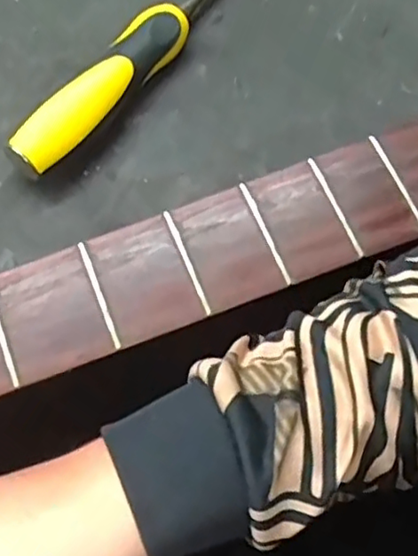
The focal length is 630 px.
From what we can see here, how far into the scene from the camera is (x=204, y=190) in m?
0.34

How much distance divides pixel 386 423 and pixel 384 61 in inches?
8.90

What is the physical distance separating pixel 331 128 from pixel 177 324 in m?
0.16

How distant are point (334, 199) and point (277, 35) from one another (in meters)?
0.14

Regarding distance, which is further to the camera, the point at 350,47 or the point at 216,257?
the point at 350,47

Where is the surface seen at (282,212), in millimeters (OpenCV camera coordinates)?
(34, -30, 289)

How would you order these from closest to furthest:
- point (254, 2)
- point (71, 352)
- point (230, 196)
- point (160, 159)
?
point (71, 352) → point (230, 196) → point (160, 159) → point (254, 2)

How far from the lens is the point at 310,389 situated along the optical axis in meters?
0.24

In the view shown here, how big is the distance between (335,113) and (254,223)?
0.11m

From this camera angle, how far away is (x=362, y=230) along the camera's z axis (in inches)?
11.44

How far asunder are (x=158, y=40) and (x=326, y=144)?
110 mm

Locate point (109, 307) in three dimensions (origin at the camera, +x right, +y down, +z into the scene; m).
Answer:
(-0.042, 0.012, 0.272)

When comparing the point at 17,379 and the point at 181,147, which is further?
the point at 181,147

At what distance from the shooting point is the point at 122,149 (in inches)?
13.67

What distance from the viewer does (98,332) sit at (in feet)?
0.88

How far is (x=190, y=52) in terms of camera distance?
0.37 meters

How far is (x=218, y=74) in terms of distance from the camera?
36.7 centimetres

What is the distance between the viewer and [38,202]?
0.34 metres

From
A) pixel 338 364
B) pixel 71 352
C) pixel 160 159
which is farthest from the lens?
pixel 160 159

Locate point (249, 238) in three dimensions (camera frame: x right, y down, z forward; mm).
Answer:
(18, -18, 285)

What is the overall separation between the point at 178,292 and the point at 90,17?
19.8 centimetres

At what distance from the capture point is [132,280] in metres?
0.28

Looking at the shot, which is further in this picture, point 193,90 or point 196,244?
point 193,90
